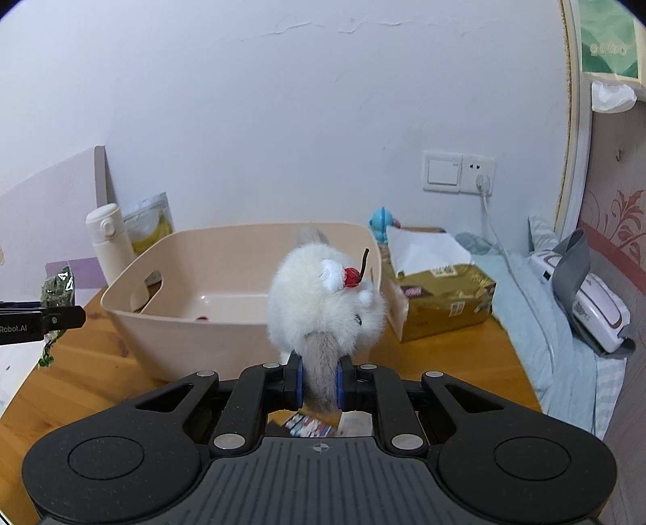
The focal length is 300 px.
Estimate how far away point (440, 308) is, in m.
0.334
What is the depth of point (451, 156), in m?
0.565
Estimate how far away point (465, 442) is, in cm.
5.3
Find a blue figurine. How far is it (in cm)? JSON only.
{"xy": [382, 217], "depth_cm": 56.3}
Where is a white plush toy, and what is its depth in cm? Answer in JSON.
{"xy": [326, 314], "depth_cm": 12.1}
